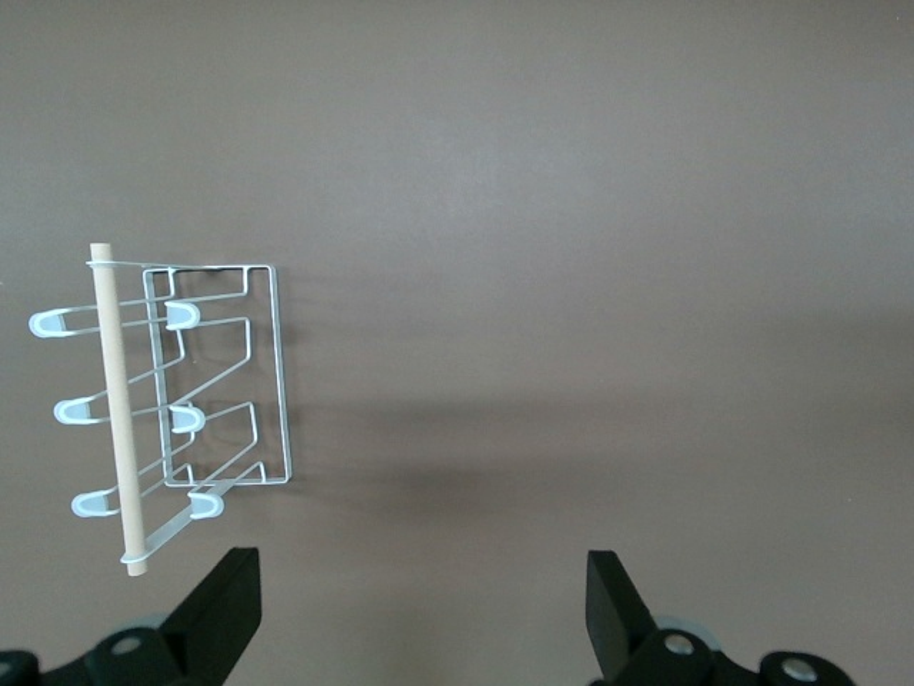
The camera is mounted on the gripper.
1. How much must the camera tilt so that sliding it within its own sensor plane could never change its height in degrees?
8
